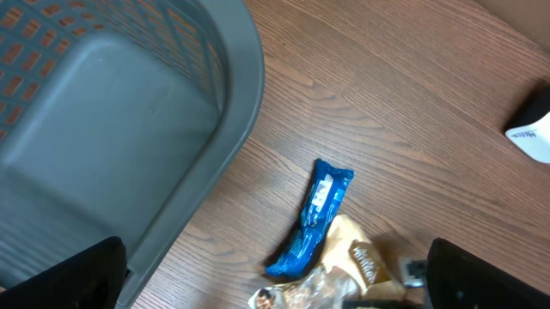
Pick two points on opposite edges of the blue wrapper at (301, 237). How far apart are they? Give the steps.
Real size ≈ 18.2 cm
Edges: (284, 276), (335, 168)
Size in pixels = √((335 − 284)² + (276 − 168)²) = 119 px
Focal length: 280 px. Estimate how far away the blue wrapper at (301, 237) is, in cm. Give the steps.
Depth = focal length × real size ÷ size in pixels = 280 × 18.2 ÷ 119 = 42.8 cm
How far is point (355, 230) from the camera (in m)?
0.425
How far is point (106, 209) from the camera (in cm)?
40.3
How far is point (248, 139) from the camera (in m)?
0.428
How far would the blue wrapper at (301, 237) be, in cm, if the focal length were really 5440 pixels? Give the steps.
Depth = focal length × real size ÷ size in pixels = 5440 × 18.2 ÷ 119 = 832.0 cm
